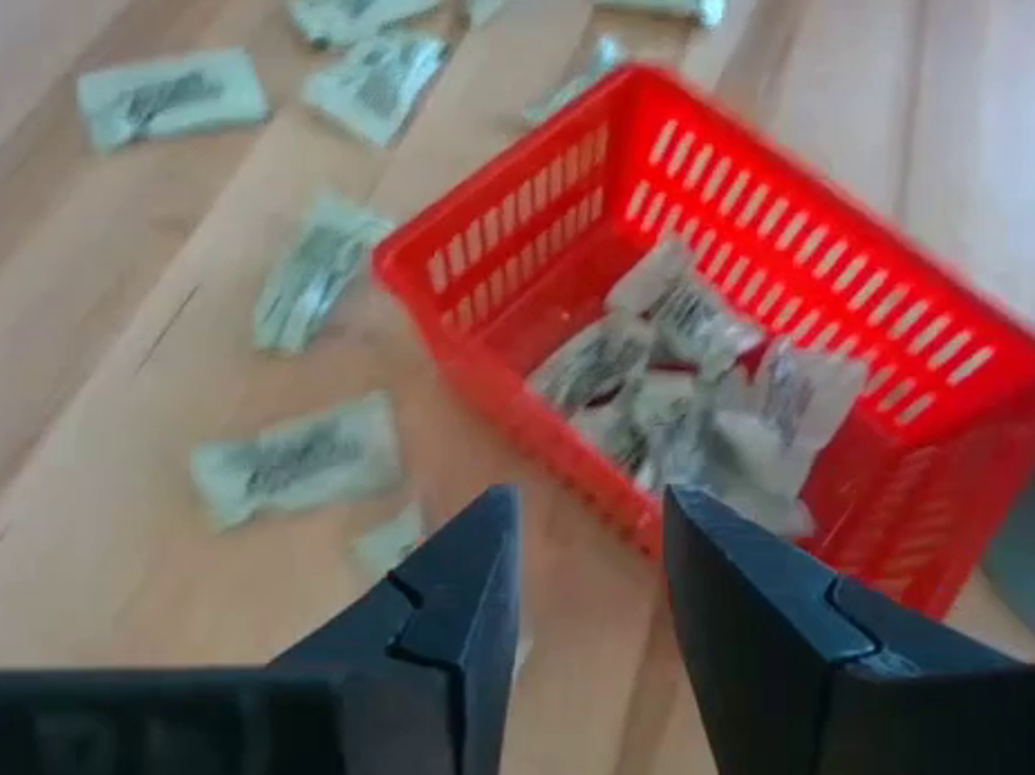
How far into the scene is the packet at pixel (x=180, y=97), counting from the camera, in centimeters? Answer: About 26.0 centimeters
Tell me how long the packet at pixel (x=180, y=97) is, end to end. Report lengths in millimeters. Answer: About 61 millimeters
